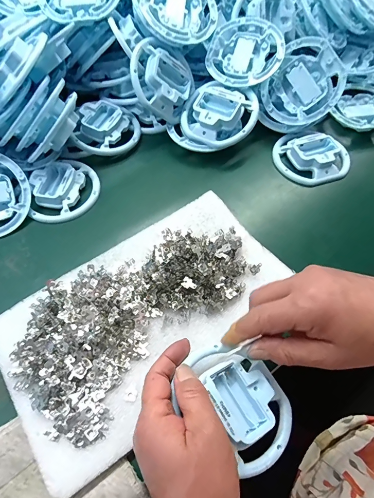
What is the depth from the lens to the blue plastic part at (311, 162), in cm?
42.2
